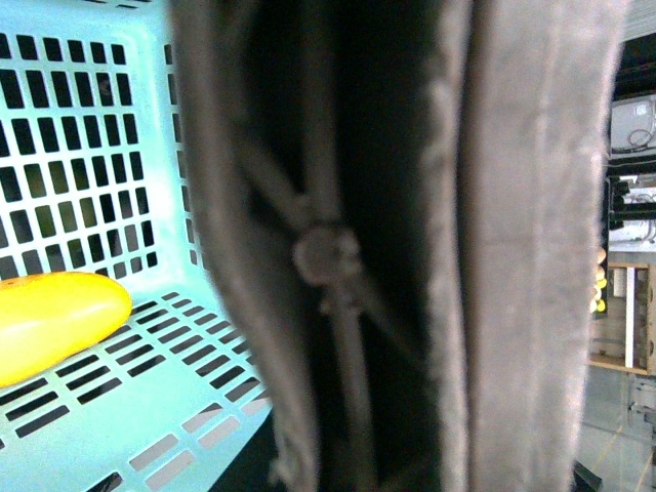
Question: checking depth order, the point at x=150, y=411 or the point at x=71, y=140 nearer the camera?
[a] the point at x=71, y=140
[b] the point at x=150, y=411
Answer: b

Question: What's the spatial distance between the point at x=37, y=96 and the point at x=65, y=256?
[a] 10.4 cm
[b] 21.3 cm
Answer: a

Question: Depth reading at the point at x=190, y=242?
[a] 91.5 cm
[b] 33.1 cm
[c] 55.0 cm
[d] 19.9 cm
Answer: b

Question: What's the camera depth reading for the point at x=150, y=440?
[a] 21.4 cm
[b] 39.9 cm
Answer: a

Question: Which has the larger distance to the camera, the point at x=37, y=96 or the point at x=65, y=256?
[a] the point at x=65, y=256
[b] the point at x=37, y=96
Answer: a

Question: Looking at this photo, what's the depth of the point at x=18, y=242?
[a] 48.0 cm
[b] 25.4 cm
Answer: b

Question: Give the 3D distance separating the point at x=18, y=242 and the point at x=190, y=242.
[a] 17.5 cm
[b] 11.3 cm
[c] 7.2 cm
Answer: b

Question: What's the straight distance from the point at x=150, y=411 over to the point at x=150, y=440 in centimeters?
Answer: 2.0 cm.

